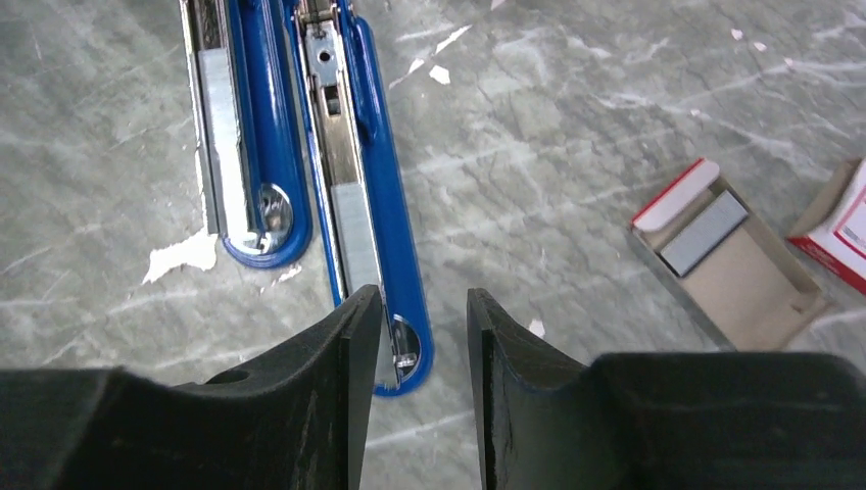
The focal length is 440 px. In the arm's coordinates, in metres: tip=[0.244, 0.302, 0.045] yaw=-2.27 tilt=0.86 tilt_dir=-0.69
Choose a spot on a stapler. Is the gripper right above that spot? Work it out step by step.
Stapler: pixel (281, 53)
Going straight down, the gripper lands at: (428, 288)
Gap right in the image ≈ -0.059 m
Gap up in the image ≈ 0.094 m
Image right, in the arm's axes = (cos(yaw), sin(yaw)) = (cos(-2.27), sin(-2.27)) = (-0.644, -0.765)
Image up, in the arm's axes = (-sin(yaw), cos(yaw)) = (0.765, -0.644)
Move = gap right · image right + gap up · image up = -0.059 · (-0.644, -0.765) + 0.094 · (0.765, -0.644) = (0.110, -0.015) m
New position = tip + move = (0.244, 0.302) + (0.110, -0.015) = (0.354, 0.287) m
Distance to move = √(0.110² + (-0.015)²) = 0.111 m
Lined up (within 0.02 m)? 0.111 ≥ 0.02, so no
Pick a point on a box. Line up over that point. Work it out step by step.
Box: pixel (743, 280)
Going straight down, the gripper lands at: (428, 288)
Gap right in the image ≈ 0.131 m
Gap up in the image ≈ 0.003 m
Image right, in the arm's axes = (cos(yaw), sin(yaw)) = (cos(-2.27), sin(-2.27)) = (-0.644, -0.765)
Image up, in the arm's axes = (-sin(yaw), cos(yaw)) = (0.765, -0.644)
Move = gap right · image right + gap up · image up = 0.131 · (-0.644, -0.765) + 0.003 · (0.765, -0.644) = (-0.082, -0.102) m
New position = tip + move = (0.244, 0.302) + (-0.082, -0.102) = (0.162, 0.200) m
Distance to move = √((-0.082)² + (-0.102)²) = 0.131 m
Lined up before the move (within 0.02 m)? 0.131 ≥ 0.02, so no
